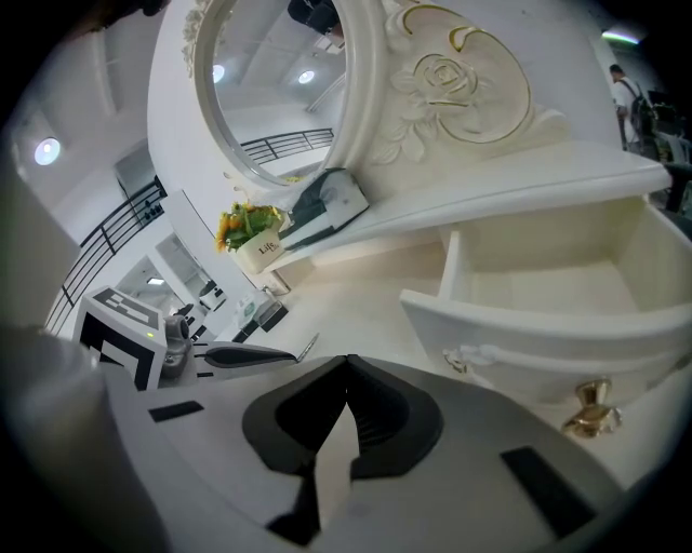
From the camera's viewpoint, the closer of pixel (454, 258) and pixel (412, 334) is pixel (454, 258).
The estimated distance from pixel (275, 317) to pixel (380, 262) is 23.1 cm.
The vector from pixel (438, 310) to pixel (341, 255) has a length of 33.1 cm.
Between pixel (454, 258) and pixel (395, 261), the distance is 17.7 cm.
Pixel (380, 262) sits 27.6 cm from the camera.
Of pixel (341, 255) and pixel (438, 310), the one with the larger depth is pixel (341, 255).
